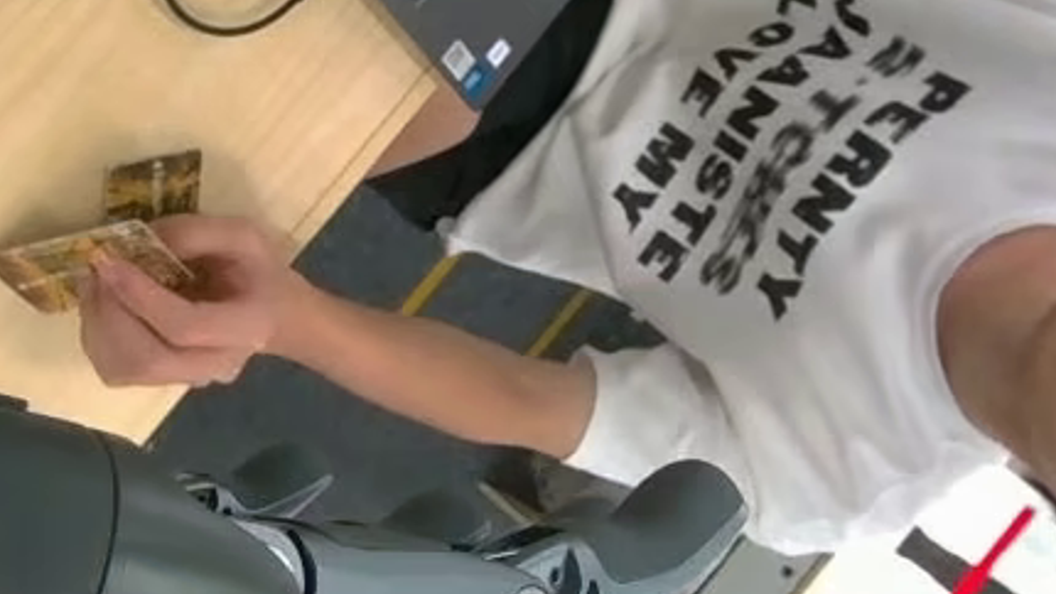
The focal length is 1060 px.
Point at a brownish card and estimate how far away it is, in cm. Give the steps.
Location: (151, 187)
Opposite edges: (105, 197), (199, 180)
Apparent size = sqrt((199 - 105)^2 + (197 - 180)^2) = 96 px
Physical size: about 4.8 cm
Depth = focal length * physical size / apparent size = 1060 * 4.8 / 96 = 53.0 cm
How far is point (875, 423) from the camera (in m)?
0.665
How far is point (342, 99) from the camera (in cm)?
59.0
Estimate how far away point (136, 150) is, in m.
0.515
